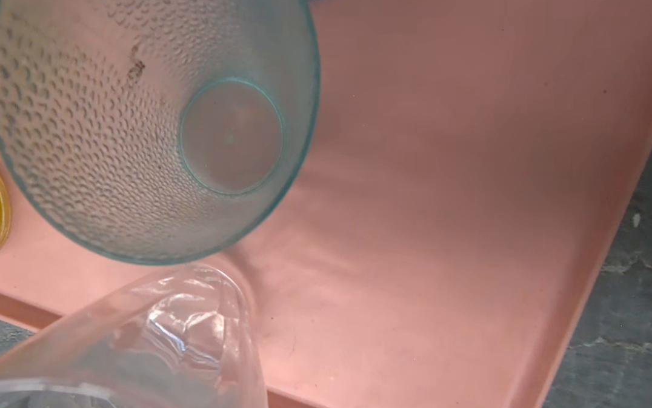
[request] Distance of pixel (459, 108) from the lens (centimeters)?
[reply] about 21.2 centimeters
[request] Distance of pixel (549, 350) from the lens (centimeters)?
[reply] about 21.4 centimeters
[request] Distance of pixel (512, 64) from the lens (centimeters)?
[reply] about 21.3 centimeters
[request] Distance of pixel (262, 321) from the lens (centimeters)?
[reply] about 21.0 centimeters
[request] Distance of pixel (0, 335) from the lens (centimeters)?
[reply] about 20.6 centimeters
